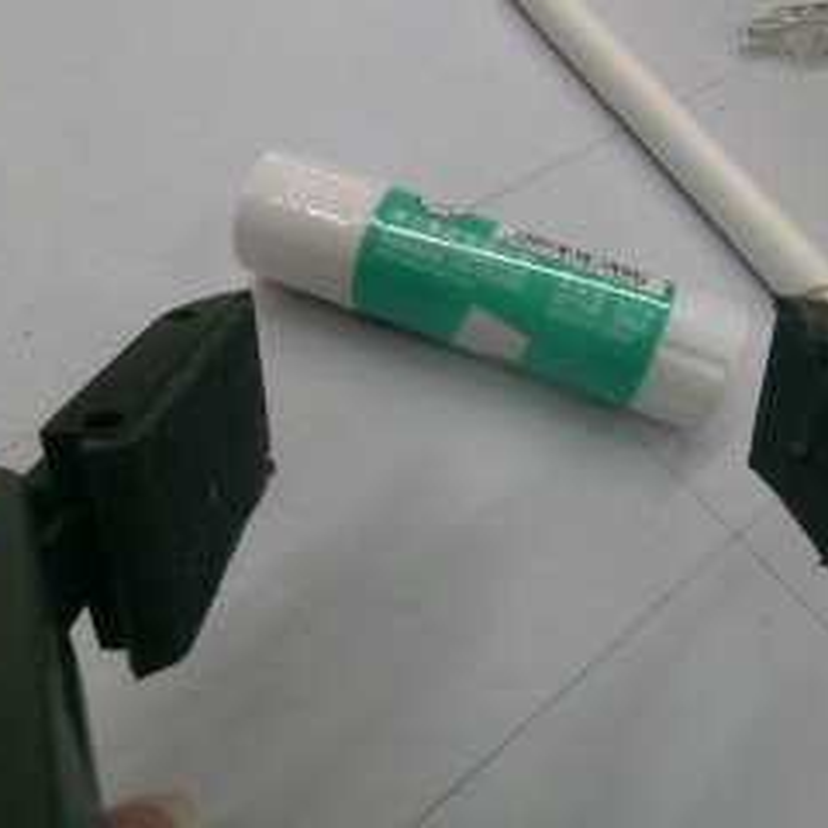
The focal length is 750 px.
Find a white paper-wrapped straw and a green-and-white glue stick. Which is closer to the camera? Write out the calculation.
White paper-wrapped straw: at (671, 146), depth ≈ 18.1 cm
Green-and-white glue stick: at (491, 288), depth ≈ 13.5 cm
Comparison: 13.5 < 18.1
Closer to the camera: green-and-white glue stick
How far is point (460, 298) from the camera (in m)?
0.137
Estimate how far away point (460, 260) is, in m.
0.136
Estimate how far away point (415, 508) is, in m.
0.136
